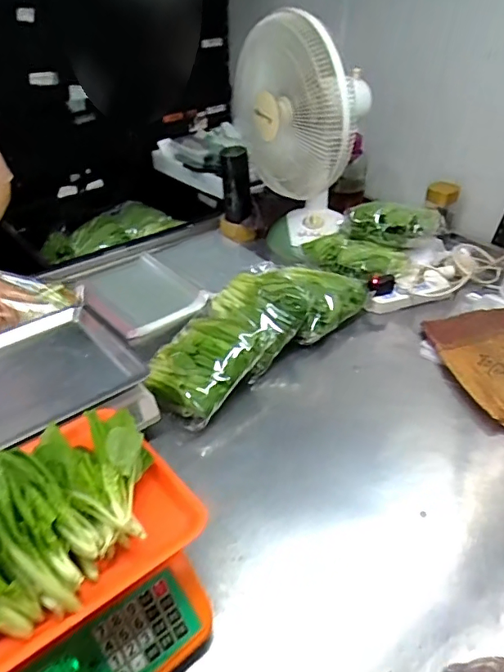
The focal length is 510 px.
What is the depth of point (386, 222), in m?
1.09
